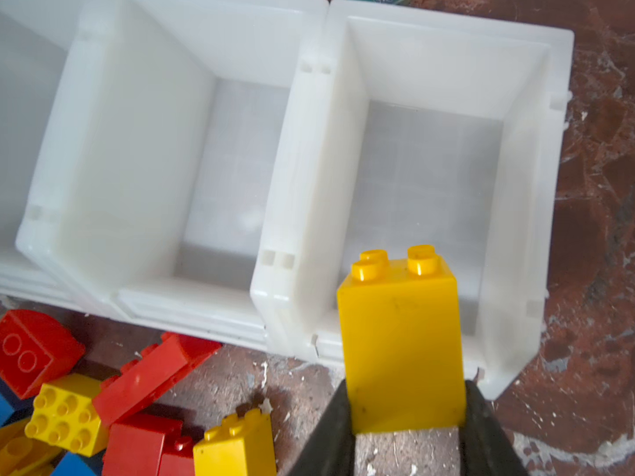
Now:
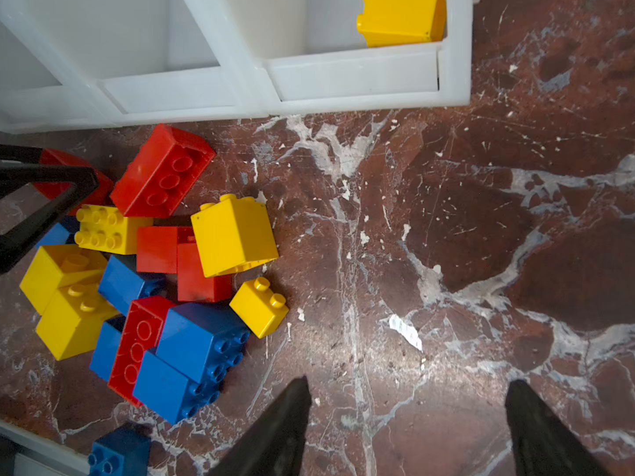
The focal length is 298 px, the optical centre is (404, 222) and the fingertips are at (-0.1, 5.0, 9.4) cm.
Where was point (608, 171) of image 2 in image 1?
[590, 452]
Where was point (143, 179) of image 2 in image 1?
[141, 392]
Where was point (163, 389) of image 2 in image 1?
out of view
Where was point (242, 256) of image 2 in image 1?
out of view
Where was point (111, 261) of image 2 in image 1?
[66, 458]
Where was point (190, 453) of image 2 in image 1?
out of view
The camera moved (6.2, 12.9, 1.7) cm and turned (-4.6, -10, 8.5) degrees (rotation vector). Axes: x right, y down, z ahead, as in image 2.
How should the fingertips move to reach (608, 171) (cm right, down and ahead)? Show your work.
Same point in image 1: (590, 452)
Lens distortion: small, but non-square pixels can throw off triangulation
Depth by eye ≈ 16.1 cm
Right of the camera ≈ 11.1 cm
Down from the camera ≈ -2.6 cm
Offset = (right, down, depth) − fingertips = (11.1, -2.6, 16.1) − (-0.1, 5.0, 9.4) = (11.2, -7.6, 6.7) cm
Between the fingers? no
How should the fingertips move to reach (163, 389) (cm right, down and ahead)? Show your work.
Same point in image 1: out of view, so can't triangulate
Depth by eye ≈ 19.4 cm
Right of the camera ≈ -15.7 cm
Down from the camera ≈ 10.2 cm
Offset = (right, down, depth) − fingertips = (-15.7, 10.2, 19.4) − (-0.1, 5.0, 9.4) = (-15.6, 5.2, 10.0) cm
Between the fingers? no
